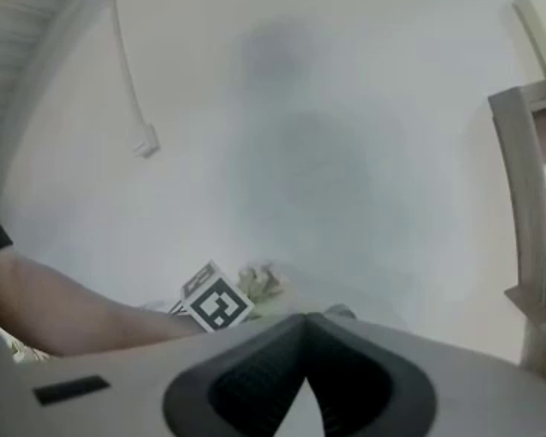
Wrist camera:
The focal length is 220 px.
### The spot at [229, 28] is it farther from camera than the spot at [490, 83]?
1. Yes
2. No
1

### The spot at [430, 155] is it farther from camera than the spot at [229, 193]?
1. No
2. Yes
1

### The spot at [127, 244] is it farther from camera than the spot at [277, 234]?
1. Yes
2. No
1

### Let me know the depth of the spot at [476, 28].
1. 16.5 cm
2. 34.0 cm
3. 23.7 cm
4. 48.9 cm
2

